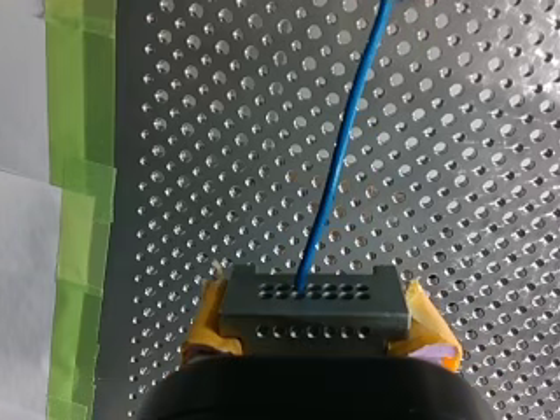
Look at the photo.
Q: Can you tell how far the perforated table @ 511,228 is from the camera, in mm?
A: 375
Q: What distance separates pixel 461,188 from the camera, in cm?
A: 37.1
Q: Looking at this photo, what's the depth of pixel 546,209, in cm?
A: 36.6
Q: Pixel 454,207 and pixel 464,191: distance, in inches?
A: 0.6
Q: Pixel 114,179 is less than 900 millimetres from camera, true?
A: Yes.
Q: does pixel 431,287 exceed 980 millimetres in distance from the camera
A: No.
